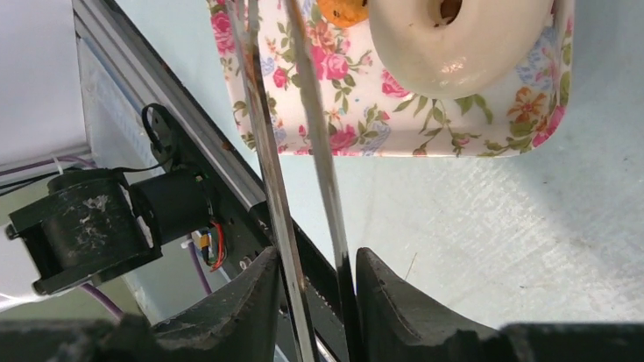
How far is the cream doughnut from my fingertips?
0.093 m
